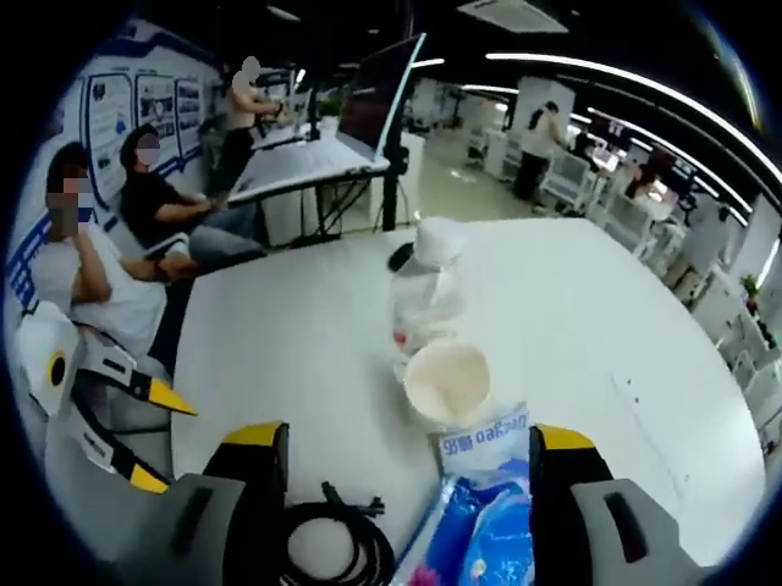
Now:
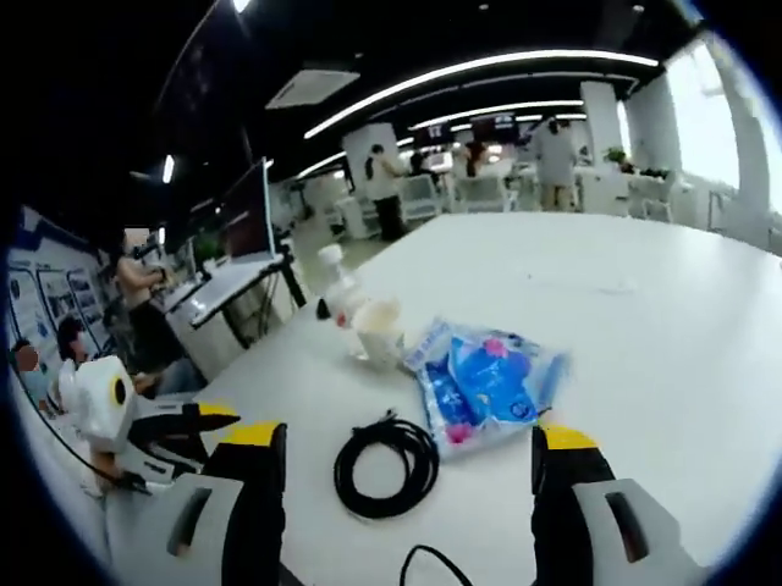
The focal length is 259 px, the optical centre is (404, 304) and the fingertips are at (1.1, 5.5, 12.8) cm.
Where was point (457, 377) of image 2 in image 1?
[477, 532]
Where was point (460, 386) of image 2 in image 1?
[470, 542]
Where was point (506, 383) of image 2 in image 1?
[509, 584]
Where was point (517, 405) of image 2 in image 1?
out of view
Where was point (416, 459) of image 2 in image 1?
[366, 564]
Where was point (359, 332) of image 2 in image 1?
[411, 378]
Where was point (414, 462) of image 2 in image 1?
[364, 566]
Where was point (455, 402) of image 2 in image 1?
[450, 549]
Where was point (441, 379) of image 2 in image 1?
[464, 507]
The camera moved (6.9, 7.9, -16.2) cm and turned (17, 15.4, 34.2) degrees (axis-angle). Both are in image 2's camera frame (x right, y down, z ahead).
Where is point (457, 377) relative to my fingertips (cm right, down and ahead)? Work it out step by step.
Match in image 1: (477, 532)
Lens distortion: too large to triangulate
Depth by eye ≈ 27.3 cm
Right of the camera ≈ 5.8 cm
Down from the camera ≈ 8.0 cm
Offset = (right, down, depth) - fingertips = (5.8, 8.0, 27.3) - (1.1, 5.5, 12.8) = (4.7, 2.5, 14.5) cm
Between the fingers? no
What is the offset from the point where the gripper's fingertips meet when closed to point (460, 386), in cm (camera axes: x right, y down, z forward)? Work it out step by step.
Match in image 1: (470, 542)
Lens distortion: too large to triangulate
Depth by eye ≈ 26.3 cm
Right of the camera ≈ 5.9 cm
Down from the camera ≈ 8.7 cm
Offset = (right, down, depth) - fingertips = (5.9, 8.7, 26.3) - (1.1, 5.5, 12.8) = (4.8, 3.2, 13.5) cm
Between the fingers? no
